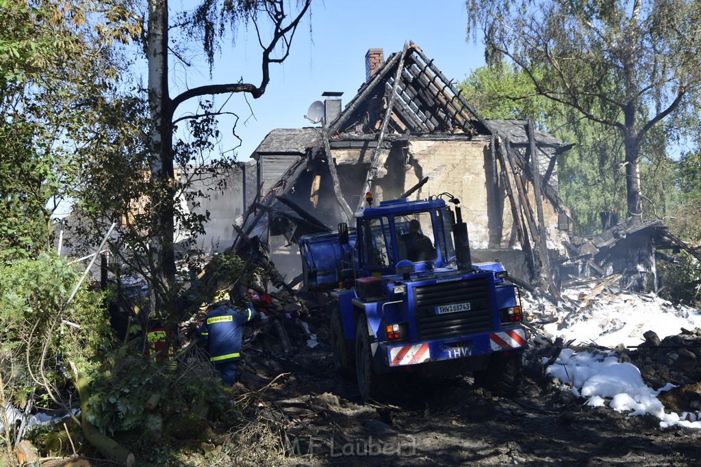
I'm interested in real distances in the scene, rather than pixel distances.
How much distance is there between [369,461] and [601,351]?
196 inches

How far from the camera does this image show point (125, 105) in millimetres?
9922

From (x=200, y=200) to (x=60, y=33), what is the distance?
28.0 metres

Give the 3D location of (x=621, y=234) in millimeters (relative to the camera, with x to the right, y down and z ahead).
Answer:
(9063, 23, 21250)

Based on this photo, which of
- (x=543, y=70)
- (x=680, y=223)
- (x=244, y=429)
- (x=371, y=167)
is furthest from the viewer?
(x=543, y=70)

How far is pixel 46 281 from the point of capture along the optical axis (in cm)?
678

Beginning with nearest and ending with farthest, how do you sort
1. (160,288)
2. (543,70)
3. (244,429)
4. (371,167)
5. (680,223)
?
(244,429), (160,288), (371,167), (680,223), (543,70)

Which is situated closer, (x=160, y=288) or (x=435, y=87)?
(x=160, y=288)

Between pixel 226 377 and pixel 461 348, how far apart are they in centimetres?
318

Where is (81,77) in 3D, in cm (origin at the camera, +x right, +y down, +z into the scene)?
(-424, -245, 998)

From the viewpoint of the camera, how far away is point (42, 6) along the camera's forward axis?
9469 millimetres

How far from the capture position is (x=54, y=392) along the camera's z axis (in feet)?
23.5

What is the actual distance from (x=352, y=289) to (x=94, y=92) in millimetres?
5065

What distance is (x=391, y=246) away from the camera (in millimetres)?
8883

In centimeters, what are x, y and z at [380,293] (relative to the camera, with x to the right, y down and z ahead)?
(41, 80, 848)

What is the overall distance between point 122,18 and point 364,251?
19.5 feet

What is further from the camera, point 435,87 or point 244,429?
point 435,87

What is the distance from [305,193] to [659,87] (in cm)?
1453

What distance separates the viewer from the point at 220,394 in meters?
7.05

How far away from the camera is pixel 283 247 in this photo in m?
22.0

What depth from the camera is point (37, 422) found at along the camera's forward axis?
6.85m

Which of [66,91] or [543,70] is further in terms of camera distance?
[543,70]

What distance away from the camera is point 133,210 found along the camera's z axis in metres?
8.95
